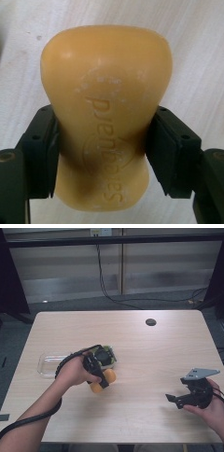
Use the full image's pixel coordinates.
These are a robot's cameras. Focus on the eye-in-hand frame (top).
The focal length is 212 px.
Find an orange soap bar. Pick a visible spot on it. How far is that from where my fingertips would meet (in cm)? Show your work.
Where the fingertips would meet: pixel (100, 121), depth ≈ 11.4 cm
Orange soap bar: pixel (106, 93), depth ≈ 6.9 cm
Forward = object depth - fingertip depth = 6.9 - 11.4 = -4.5 cm
Right of the fingertips ≈ -0.2 cm
Down from the fingertips ≈ -1.2 cm
Distance = √(forward² + right² + down²) = √((-4.5)² + (-0.2)² + (-1.2)²) = 4.7 cm
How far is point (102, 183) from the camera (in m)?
0.09
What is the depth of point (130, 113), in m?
0.07
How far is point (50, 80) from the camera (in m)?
0.07
